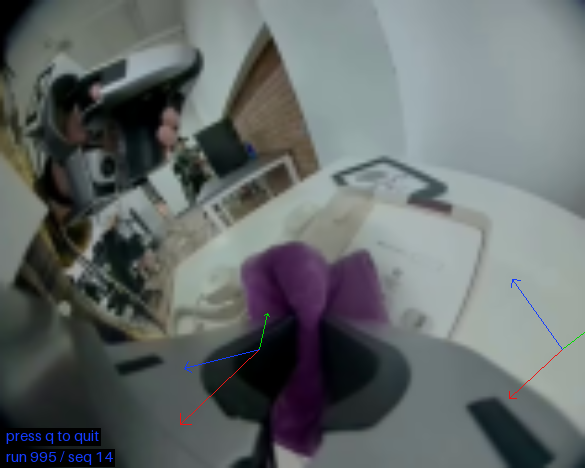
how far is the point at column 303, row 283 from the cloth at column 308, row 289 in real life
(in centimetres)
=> ~0.4cm.
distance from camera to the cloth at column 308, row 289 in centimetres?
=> ~10.1cm.
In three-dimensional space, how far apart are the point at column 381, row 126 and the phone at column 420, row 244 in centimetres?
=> ~37.3cm.
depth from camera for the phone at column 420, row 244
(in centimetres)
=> ~9.6cm.
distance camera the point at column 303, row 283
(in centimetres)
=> ~10.2cm.
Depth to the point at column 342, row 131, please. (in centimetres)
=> ~43.4cm.
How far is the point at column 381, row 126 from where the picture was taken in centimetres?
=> ~31.2cm.
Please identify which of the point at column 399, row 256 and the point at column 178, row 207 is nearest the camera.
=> The point at column 399, row 256.
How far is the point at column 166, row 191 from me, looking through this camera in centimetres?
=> ~441.2cm.
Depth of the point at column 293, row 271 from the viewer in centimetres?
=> ~10.6cm.
